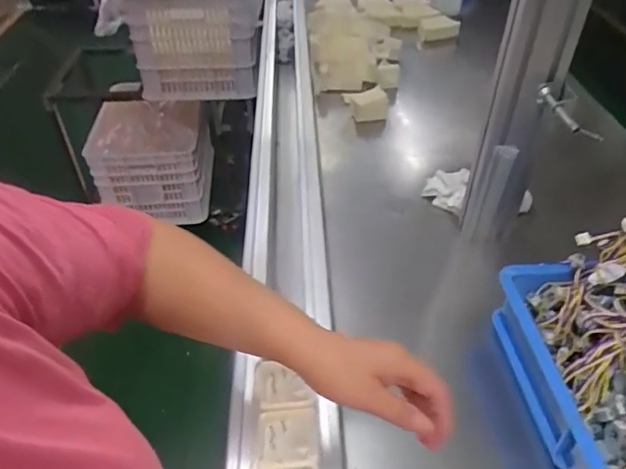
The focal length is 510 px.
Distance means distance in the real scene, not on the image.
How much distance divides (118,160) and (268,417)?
1464 millimetres

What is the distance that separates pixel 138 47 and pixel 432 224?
3.465 ft

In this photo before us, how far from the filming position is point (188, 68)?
5.002 ft

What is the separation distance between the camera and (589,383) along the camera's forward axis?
1.831 ft

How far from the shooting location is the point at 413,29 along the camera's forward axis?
5.156ft

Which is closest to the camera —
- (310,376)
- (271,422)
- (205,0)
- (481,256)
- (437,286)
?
(310,376)

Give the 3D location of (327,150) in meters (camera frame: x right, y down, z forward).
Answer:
(0.034, -0.200, 1.210)

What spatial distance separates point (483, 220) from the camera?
0.862m

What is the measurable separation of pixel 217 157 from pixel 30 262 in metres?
2.102

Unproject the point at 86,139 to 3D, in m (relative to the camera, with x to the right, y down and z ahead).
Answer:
(-0.769, -0.322, 1.725)

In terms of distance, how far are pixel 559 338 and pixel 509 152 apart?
10.79 inches

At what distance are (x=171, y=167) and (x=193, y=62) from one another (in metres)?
0.394

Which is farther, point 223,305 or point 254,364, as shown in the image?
point 254,364

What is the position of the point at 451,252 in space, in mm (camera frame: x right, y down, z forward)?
(252, 32, 928)

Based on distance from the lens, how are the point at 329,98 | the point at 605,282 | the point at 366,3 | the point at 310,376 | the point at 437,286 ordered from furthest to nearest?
the point at 366,3
the point at 329,98
the point at 437,286
the point at 605,282
the point at 310,376

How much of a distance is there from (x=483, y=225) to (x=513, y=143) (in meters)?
0.175

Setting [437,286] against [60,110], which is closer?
[437,286]

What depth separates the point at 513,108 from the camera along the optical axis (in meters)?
0.707

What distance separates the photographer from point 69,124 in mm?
1743

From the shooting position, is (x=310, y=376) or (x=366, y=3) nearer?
(x=310, y=376)

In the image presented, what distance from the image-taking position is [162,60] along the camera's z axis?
1492 mm

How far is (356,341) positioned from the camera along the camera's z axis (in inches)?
15.23

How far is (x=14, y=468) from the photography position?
227 millimetres
